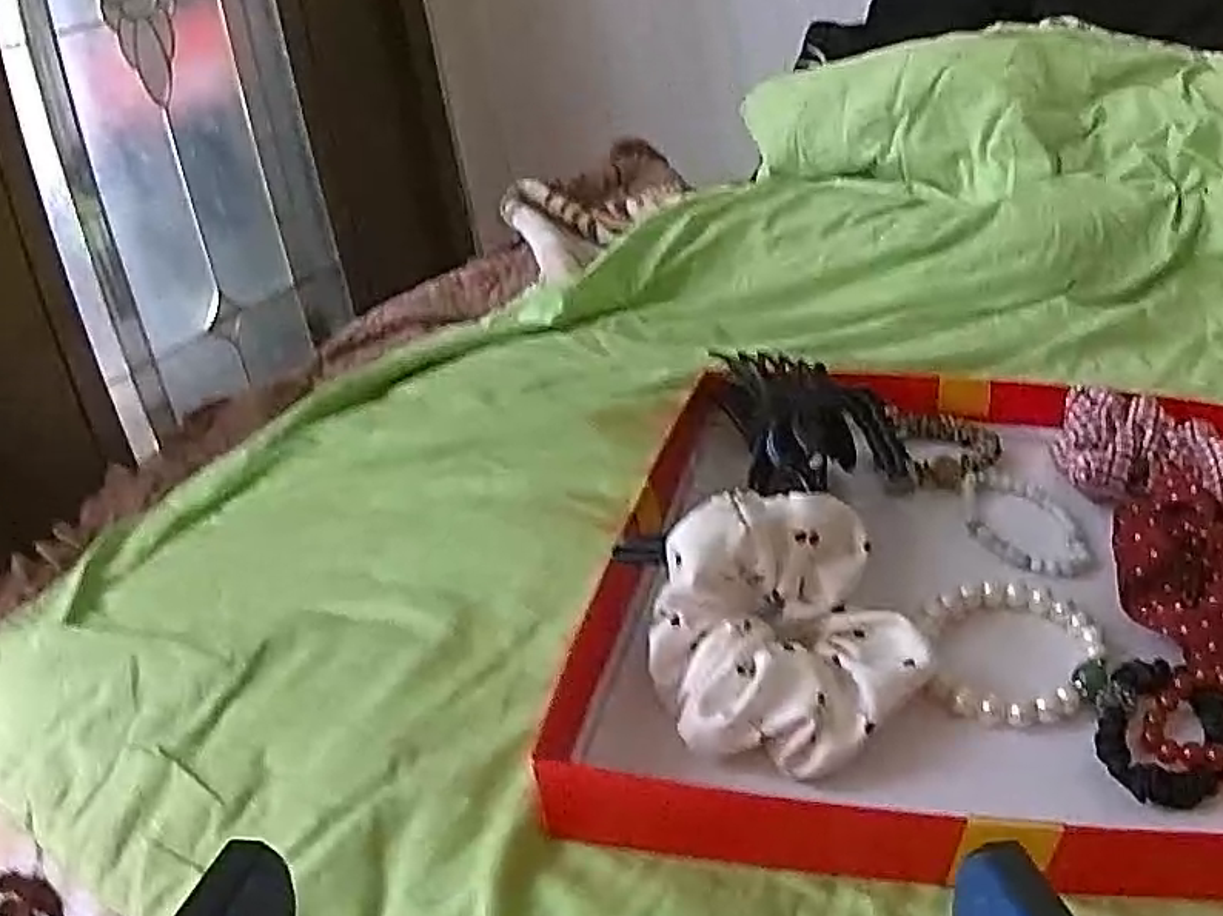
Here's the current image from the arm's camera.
Would light from a torch held at the dark scrunchie @ [1126, 687] have to travel left or right across the picture to reach the white scrunchie @ [758, 653]?

left

Suppose a toss meant for the white scrunchie @ [758, 653] hit the dark scrunchie @ [1126, 687] instead. Did it go wide to the left or right of the target, as seen by the camera?

right

